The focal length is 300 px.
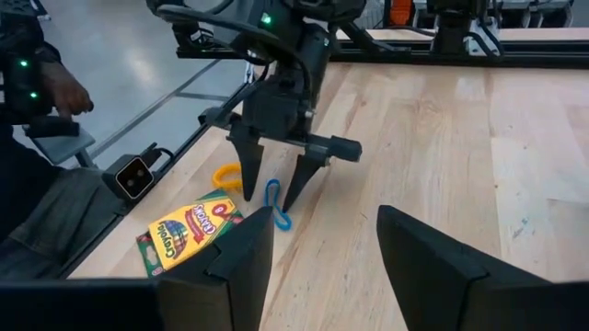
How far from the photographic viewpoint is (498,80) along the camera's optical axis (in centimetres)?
50.3

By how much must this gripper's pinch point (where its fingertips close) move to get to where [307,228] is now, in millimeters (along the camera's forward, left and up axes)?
(224, -3, -50)

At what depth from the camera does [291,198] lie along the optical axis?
348 mm

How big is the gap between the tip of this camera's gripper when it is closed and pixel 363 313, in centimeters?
19.0

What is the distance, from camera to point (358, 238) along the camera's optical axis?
1.029 feet

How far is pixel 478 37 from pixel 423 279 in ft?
2.026

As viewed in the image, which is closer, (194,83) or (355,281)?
(355,281)

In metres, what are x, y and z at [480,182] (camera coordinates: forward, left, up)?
(0.345, -0.217, -0.018)

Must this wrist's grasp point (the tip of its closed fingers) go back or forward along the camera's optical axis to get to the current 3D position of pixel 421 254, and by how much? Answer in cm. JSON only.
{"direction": "back", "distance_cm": 3.5}

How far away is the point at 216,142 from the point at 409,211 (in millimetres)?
311

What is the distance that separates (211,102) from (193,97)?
0.779ft

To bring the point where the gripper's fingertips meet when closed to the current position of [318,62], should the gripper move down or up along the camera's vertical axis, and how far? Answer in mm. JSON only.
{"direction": "up", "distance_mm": 130}

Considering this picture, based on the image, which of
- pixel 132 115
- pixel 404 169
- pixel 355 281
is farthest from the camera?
pixel 132 115

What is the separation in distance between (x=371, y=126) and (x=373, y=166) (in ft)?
0.299

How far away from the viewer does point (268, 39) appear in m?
0.264

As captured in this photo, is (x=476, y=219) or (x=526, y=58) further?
(x=526, y=58)

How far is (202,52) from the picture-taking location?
771 mm

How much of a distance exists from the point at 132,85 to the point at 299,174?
3222 mm

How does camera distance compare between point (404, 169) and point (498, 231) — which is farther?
point (404, 169)

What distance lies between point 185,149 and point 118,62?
3822mm

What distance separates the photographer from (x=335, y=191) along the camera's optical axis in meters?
0.368

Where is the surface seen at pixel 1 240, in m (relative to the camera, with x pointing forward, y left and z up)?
(0.495, 0.492, -0.122)

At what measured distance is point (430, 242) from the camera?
75 mm

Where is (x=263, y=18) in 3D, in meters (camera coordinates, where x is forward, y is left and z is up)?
(0.263, 0.028, 0.132)

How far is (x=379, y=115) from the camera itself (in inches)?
18.70

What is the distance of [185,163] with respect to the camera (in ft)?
1.493

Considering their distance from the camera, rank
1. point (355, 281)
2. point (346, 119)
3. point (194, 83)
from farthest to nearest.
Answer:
1. point (194, 83)
2. point (346, 119)
3. point (355, 281)
